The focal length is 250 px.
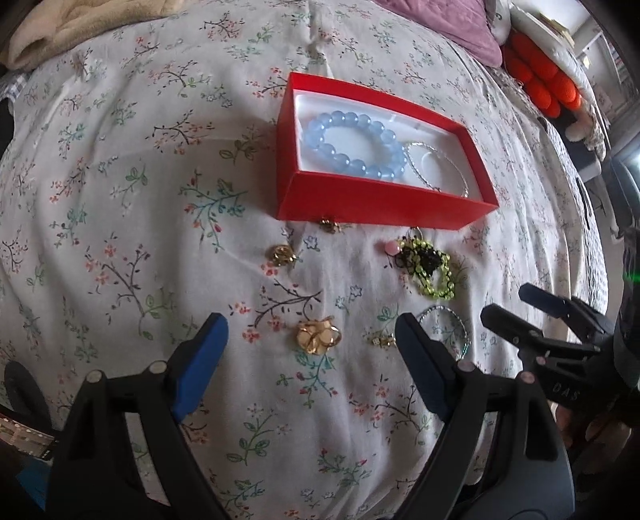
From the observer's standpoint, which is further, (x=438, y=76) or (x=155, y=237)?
(x=438, y=76)

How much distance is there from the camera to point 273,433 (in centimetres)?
12.0

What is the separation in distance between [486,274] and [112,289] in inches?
12.65

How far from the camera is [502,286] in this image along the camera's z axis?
0.211m

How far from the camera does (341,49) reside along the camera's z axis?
0.749 feet

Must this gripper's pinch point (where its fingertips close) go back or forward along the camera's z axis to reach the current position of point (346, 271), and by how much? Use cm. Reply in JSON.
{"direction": "forward", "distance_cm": 4.0}

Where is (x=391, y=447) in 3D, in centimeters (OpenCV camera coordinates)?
(6.3, 15.0, 13.8)

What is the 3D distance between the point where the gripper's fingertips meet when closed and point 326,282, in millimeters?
38

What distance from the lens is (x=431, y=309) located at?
18.2 centimetres

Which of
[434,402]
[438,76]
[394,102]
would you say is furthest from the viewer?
[438,76]

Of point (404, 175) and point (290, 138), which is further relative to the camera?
point (404, 175)

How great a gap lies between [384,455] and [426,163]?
9.32 inches

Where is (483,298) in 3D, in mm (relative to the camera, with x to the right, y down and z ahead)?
(173, 46, 198)

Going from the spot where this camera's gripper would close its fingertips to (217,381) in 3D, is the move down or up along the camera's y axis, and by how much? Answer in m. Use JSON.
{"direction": "down", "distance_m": 0.041}

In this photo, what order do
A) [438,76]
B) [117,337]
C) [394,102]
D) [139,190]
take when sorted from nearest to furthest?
[117,337]
[139,190]
[394,102]
[438,76]

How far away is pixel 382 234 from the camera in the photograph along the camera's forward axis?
186 millimetres

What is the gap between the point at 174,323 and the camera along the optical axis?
0.127m

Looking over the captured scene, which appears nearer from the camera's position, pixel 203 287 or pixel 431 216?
pixel 203 287

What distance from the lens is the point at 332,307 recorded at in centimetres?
16.0

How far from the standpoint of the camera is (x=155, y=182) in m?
0.145

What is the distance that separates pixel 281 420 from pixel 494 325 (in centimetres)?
15.4

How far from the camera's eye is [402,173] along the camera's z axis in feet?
0.517

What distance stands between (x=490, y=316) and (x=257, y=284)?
0.161 metres

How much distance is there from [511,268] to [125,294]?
1.234 ft

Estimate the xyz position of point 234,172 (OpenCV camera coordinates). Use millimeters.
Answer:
(-53, -55, 159)

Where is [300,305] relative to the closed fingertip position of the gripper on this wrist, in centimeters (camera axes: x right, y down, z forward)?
(-0.6, -0.1, 2.4)

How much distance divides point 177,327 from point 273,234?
0.283 feet
